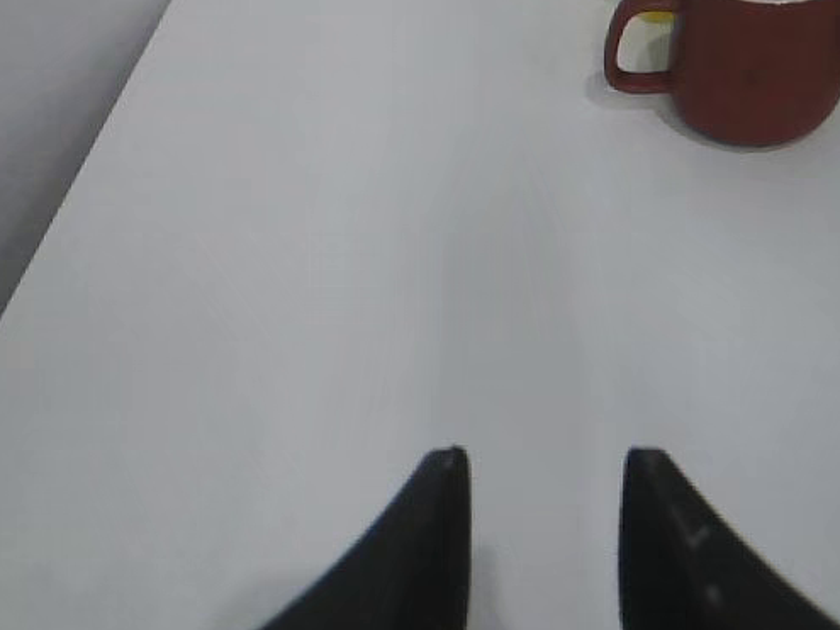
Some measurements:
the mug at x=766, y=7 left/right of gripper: right
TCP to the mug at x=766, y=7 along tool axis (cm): 28.9
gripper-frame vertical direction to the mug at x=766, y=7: up
